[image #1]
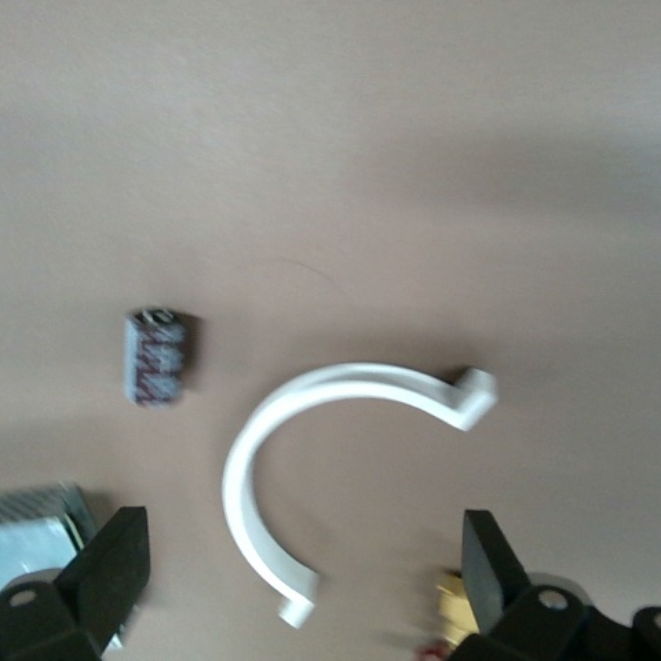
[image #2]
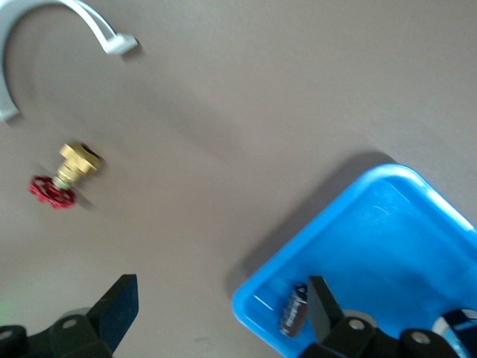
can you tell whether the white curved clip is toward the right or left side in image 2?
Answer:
Left.
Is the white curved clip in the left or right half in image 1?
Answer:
Right.
